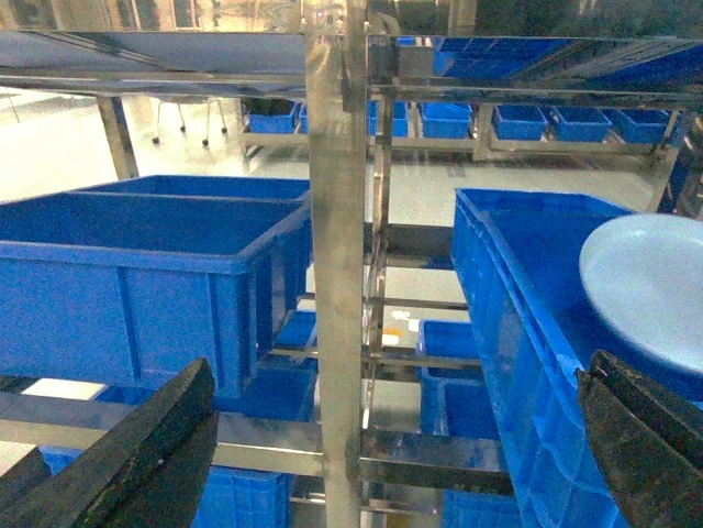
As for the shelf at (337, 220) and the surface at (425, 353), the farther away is the surface at (425, 353).
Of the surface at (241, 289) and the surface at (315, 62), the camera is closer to the surface at (315, 62).
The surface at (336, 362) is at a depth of 0.382 m.
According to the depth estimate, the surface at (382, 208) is 1.096 m from the camera.
